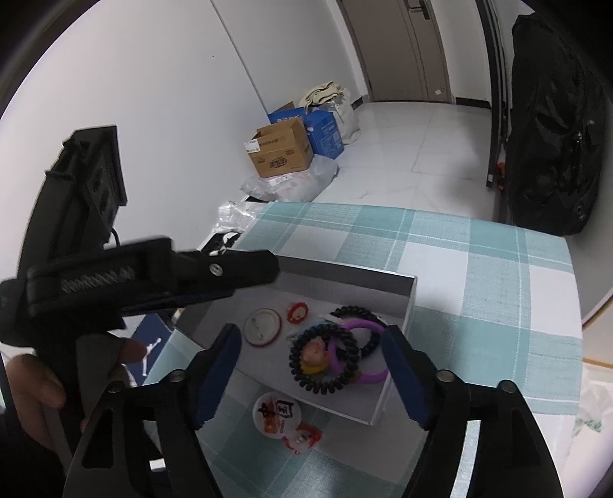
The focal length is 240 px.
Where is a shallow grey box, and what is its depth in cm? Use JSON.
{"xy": [345, 283], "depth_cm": 18.7}
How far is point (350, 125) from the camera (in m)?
1.334
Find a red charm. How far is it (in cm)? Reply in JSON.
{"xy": [304, 435], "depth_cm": 14.2}
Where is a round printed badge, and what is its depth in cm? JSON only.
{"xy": [276, 413], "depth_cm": 16.2}
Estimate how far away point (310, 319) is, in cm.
21.6
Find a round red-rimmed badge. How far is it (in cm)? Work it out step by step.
Position in the image: (263, 326)
Edges: (252, 346), (271, 308)
Size in the image = √((271 - 252)² + (346 - 308)²) = 42 px
Real size ≈ 4.3 cm
Depth = focal length · real size / size in the image = 240 · 4.3 / 42 = 24.6 cm
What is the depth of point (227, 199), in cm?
106.4
